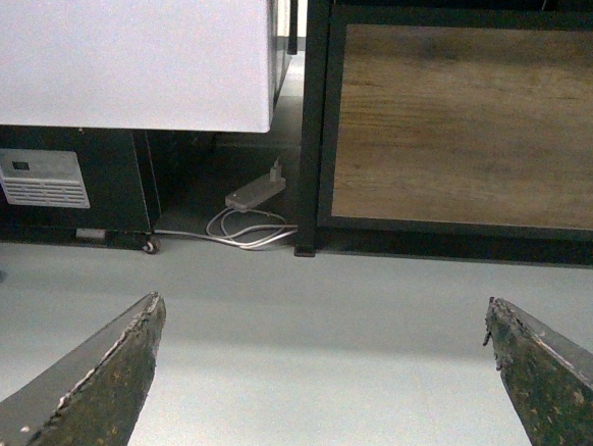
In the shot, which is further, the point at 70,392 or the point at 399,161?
the point at 399,161

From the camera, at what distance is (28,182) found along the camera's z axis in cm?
97.3

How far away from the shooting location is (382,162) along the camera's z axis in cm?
91.4

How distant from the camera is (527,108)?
0.839 m

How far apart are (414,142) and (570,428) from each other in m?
0.866

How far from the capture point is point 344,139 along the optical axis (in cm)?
88.8

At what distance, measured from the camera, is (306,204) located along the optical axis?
0.961m

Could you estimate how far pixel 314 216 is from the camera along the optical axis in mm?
982

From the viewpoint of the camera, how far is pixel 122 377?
0.259 ft

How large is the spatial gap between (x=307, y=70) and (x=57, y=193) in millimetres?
677

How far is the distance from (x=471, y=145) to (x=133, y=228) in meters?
0.825

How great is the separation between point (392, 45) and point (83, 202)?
79.8 centimetres

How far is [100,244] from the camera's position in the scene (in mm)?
1046

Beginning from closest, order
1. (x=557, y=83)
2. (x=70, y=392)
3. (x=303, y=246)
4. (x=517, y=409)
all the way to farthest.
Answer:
(x=70, y=392), (x=517, y=409), (x=557, y=83), (x=303, y=246)

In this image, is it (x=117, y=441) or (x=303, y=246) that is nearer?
(x=117, y=441)

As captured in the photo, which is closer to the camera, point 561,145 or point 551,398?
point 551,398

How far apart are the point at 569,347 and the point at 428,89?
0.831m

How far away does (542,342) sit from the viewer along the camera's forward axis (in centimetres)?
8.1

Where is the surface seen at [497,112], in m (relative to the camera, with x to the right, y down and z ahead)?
(0.418, -0.229, 0.847)

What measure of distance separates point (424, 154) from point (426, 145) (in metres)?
0.021

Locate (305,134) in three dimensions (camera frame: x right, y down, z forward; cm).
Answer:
(1.8, -18.9, 86.8)

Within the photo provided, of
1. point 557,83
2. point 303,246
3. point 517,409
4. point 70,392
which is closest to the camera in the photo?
point 70,392

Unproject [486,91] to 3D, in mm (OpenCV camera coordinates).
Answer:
(385, -266, 824)
